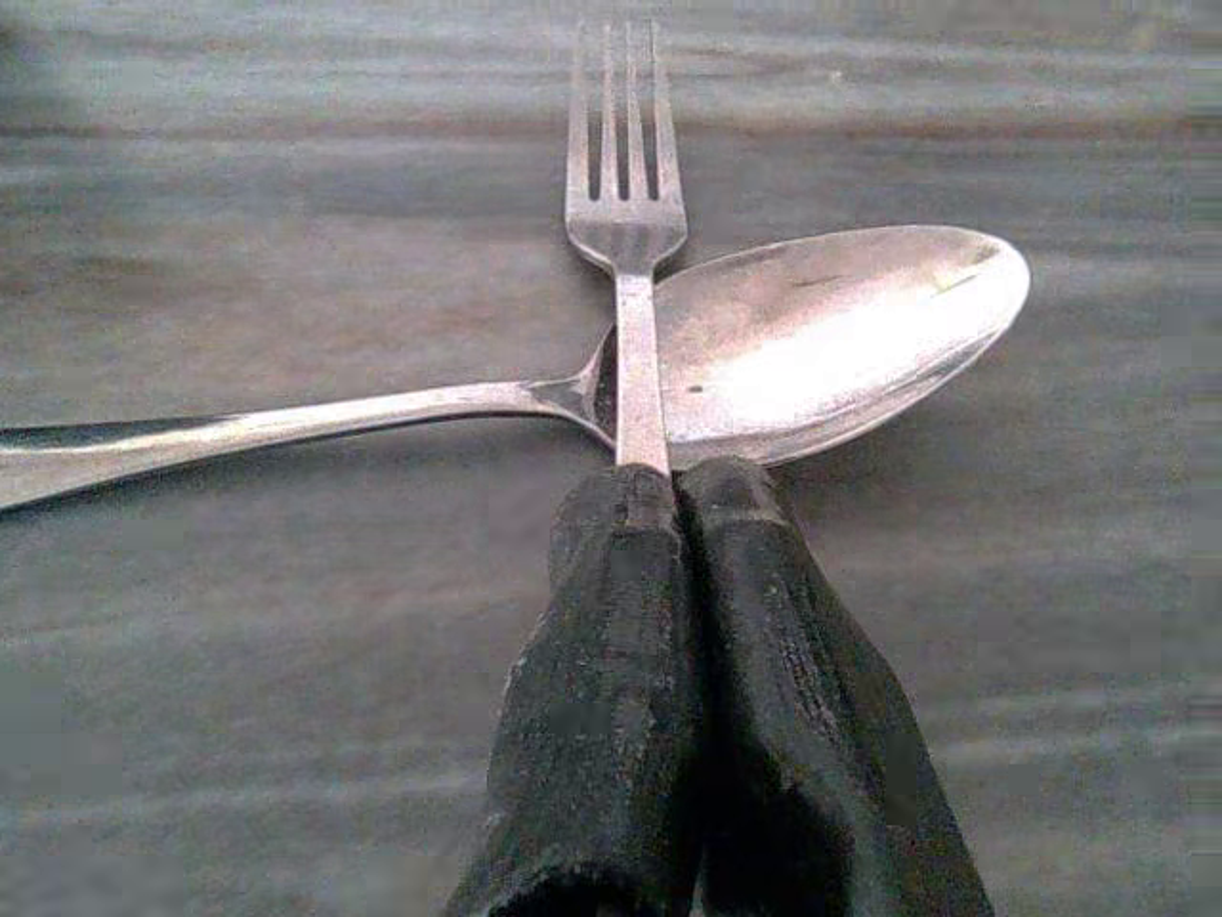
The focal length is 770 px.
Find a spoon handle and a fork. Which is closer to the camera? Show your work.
Spoon handle: pixel (44, 459), depth: about 12.4 cm
Fork: pixel (625, 228), depth: about 16.2 cm
Depths: 12.4 < 16.2
Closer: spoon handle
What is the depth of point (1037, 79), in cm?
17.3
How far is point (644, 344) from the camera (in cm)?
13.6
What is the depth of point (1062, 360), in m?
0.13
